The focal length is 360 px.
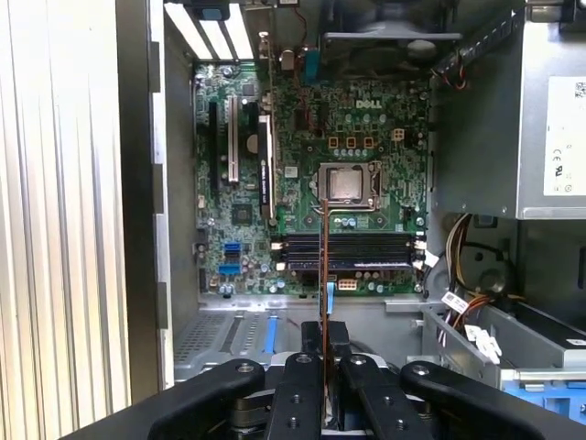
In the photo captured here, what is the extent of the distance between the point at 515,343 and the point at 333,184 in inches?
8.62

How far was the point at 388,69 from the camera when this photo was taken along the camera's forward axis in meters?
0.305

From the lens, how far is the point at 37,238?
1.306 feet

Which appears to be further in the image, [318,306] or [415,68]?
[318,306]

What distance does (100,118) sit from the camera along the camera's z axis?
0.386 m

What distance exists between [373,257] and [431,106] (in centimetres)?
17.3

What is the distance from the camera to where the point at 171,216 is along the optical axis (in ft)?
1.036

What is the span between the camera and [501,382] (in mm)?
253

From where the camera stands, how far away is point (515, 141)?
24.5 cm

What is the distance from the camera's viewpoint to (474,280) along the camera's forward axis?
40.6 cm

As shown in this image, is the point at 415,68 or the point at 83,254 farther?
the point at 83,254

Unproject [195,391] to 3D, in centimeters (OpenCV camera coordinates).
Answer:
(-2.6, 4.4, 9.4)

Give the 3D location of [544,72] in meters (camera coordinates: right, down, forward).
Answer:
(0.166, -0.100, 0.237)

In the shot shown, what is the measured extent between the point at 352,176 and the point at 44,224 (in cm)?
34.2

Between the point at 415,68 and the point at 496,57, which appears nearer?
the point at 496,57

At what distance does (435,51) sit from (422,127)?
127mm

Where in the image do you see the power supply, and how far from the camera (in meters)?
[549, 111], 0.240 meters

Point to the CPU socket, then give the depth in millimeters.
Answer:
(346, 184), 381 millimeters

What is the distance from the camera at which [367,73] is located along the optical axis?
31.7cm
